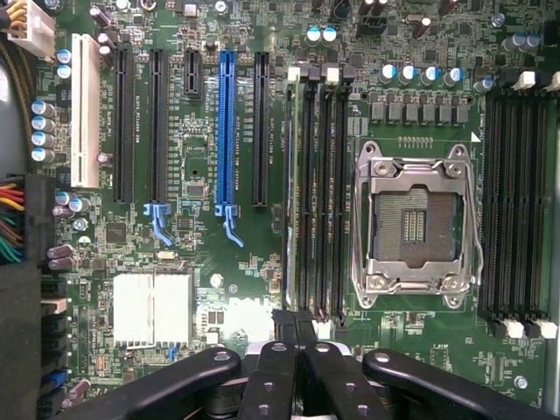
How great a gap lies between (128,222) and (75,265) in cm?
4.2

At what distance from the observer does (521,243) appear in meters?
0.214

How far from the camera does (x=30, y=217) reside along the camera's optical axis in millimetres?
186

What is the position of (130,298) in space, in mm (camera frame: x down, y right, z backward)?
(49, -87, -200)

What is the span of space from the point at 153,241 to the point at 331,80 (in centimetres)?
14.0

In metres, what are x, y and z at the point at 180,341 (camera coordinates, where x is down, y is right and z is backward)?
(0.076, -0.059, -0.204)

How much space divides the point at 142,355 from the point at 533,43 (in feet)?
1.006

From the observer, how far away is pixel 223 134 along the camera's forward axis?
0.659 ft

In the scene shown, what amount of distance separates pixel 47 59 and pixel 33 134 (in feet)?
0.149

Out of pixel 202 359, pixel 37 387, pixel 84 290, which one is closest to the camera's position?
pixel 202 359

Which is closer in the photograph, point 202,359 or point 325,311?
point 202,359

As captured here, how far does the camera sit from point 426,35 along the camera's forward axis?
0.211 m

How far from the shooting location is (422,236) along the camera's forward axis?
0.212 m

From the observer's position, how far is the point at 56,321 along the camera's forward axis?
20.2 centimetres

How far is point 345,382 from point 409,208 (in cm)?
14.7

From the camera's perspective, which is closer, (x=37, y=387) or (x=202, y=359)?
(x=202, y=359)

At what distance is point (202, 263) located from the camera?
0.211 m

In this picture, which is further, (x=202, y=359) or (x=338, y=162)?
(x=338, y=162)

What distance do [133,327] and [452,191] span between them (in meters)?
0.206

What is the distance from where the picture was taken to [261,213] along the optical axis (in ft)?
0.693

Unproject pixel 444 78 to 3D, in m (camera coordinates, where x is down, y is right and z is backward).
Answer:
(-0.084, 0.102, -0.211)

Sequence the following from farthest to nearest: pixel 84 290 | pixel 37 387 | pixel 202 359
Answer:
pixel 84 290 > pixel 37 387 > pixel 202 359

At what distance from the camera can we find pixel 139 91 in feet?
0.678
